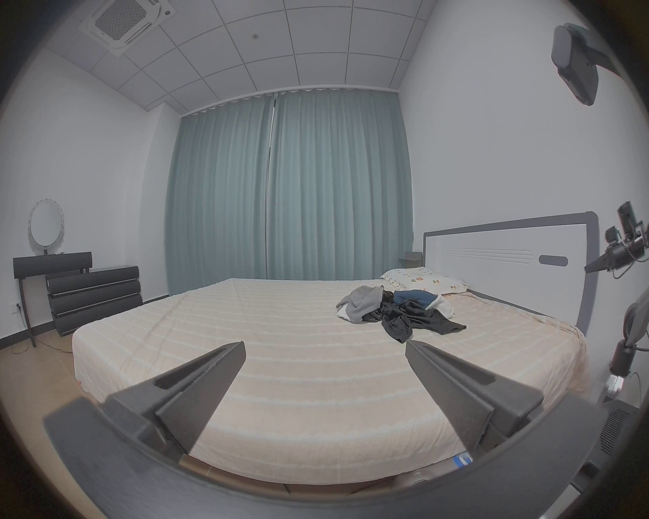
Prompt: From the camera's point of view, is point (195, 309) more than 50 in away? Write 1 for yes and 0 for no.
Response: 0

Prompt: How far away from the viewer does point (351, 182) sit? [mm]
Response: It's about 1874 mm away.

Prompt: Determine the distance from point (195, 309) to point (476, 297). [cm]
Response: ~158.3 cm

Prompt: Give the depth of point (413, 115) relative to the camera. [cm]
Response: Close to 151.1 cm.

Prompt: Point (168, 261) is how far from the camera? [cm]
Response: It's about 202.1 cm away.

